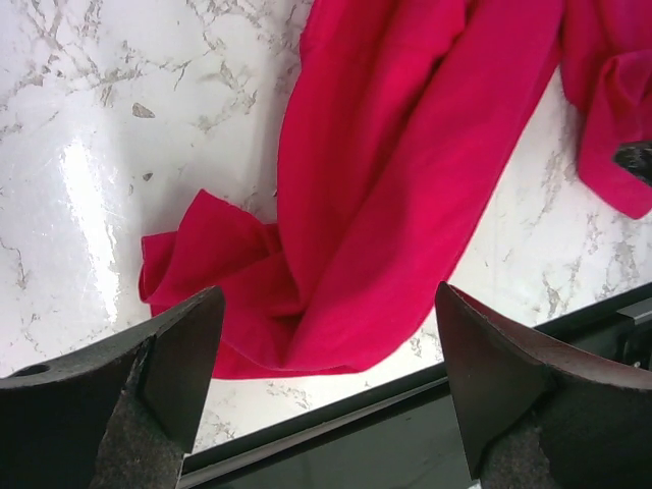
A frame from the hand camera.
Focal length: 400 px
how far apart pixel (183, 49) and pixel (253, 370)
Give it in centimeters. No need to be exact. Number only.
18
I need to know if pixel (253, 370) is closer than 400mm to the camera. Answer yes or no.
yes
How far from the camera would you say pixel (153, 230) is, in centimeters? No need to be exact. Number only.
22
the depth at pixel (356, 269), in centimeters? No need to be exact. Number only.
21
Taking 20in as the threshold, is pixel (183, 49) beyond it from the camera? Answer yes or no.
no
